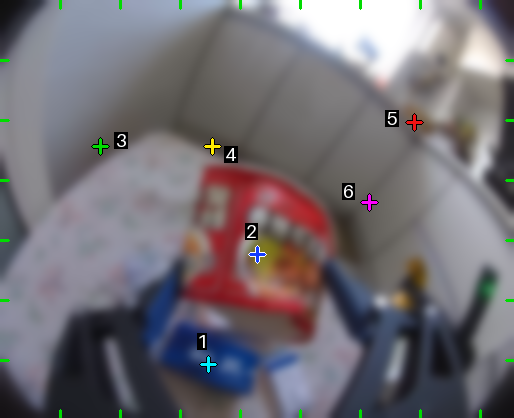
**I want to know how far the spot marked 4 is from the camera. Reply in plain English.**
I'd say 1.042 m.

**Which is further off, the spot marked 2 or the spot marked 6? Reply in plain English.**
My answer is the spot marked 6.

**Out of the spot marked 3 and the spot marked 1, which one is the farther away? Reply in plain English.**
My answer is the spot marked 3.

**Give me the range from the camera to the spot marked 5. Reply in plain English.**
0.815 m.

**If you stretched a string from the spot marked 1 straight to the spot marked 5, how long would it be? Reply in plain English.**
I get 1.369 m.

